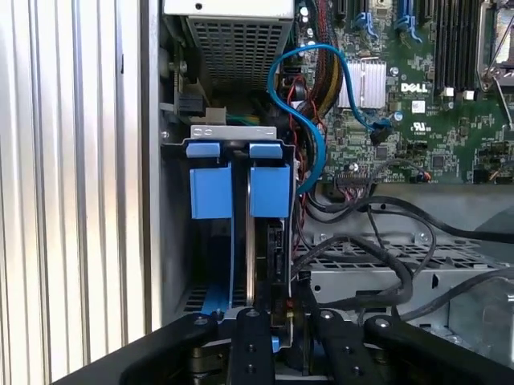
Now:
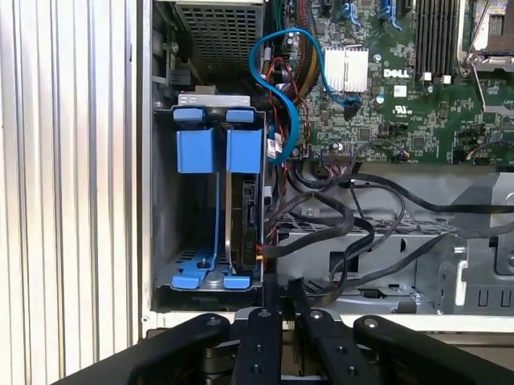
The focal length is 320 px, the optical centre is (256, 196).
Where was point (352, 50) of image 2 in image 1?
[368, 63]
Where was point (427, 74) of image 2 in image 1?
[449, 90]
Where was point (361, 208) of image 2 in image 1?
[379, 232]
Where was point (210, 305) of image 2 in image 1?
hidden
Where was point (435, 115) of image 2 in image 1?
[455, 132]
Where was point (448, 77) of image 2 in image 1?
[471, 92]
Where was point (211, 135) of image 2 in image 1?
[231, 173]
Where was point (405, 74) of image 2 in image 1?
[424, 89]
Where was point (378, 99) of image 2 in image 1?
[396, 115]
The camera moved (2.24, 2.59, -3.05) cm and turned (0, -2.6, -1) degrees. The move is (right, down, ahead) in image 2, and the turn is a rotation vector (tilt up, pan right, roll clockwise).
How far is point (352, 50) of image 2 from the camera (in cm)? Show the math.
Same point in image 1: (368, 63)
Lens distortion: small
Corrected for the turn = (368, 63) rotated by (0, 2.6, 1) degrees = (387, 63)
Parallax in x = 387 - 352 = 35 px
Pixels from centre = 387 - 256 = 131 px
Depth = (focal length · move right - pixels from centre · move ahead) / parallax = (320 · 2.24 - 131 · (-3.05)) / 35 = (716.8 - (-399.55)) / 35 = 1116.35 / 35 = 31.9 cm
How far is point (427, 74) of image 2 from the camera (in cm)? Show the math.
Same point in image 1: (449, 90)
Lens distortion: small
Corrected for the turn = (449, 90) rotated by (0, 2.6, 1) degrees = (471, 91)
Parallax in x = 471 - 427 = 44 px
Pixels from centre = 471 - 256 = 215 px
Depth = (focal length · move right - pixels from centre · move ahead) / parallax = (320 · 2.24 - 215 · (-3.05)) / 44 = (716.8 - (-655.75)) / 44 = 1372.55 / 44 = 31.2 cm
